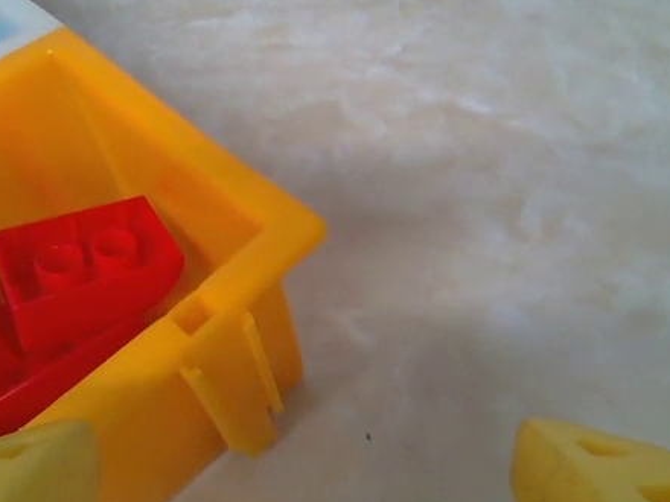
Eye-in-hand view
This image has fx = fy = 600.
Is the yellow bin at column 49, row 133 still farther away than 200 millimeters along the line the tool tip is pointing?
no
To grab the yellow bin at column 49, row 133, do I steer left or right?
left
